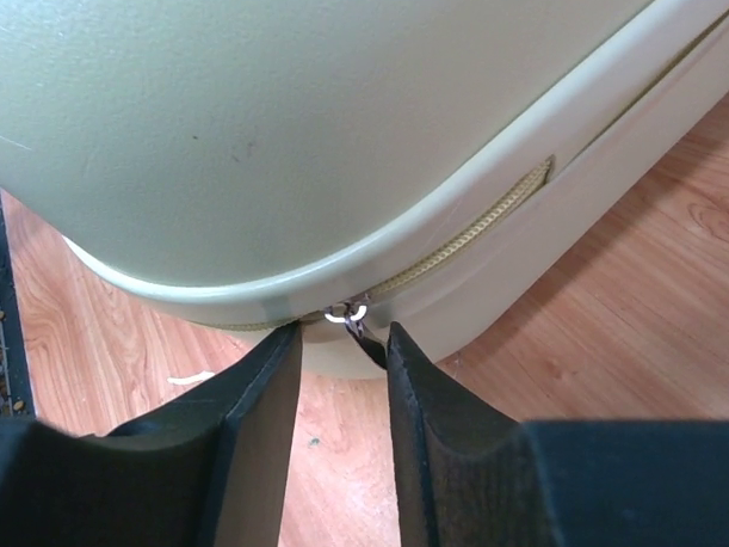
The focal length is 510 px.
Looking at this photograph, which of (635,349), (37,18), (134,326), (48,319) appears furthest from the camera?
(48,319)

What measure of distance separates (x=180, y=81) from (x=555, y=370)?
188 mm

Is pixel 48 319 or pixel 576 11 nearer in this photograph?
pixel 576 11

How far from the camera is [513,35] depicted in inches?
4.29

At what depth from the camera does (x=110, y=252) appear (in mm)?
134

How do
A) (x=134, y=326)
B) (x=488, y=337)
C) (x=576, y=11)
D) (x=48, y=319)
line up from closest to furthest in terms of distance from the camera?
(x=576, y=11) < (x=488, y=337) < (x=134, y=326) < (x=48, y=319)

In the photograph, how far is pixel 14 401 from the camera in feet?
1.20

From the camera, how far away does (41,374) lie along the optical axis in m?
0.36

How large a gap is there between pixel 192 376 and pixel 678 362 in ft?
0.81

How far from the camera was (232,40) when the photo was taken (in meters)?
0.09

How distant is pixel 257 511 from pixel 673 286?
20.3cm

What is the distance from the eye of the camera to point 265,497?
0.303ft

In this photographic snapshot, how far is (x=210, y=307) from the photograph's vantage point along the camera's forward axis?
13.8 cm

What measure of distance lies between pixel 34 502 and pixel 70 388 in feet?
1.17

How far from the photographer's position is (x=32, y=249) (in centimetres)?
44.9

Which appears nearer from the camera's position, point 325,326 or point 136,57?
point 136,57

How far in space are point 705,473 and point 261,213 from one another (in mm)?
101

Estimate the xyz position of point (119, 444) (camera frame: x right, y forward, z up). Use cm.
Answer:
(-2.2, 4.5, -1.5)

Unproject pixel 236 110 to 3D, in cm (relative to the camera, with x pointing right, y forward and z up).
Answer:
(-2.5, 10.1, 3.2)

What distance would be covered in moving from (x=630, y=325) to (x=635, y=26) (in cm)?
13.3

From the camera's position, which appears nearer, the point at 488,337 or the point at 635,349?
the point at 635,349

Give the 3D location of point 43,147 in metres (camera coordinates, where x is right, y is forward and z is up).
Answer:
(-0.069, 0.108, 0.027)

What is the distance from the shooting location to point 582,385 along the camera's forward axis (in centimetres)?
21.4
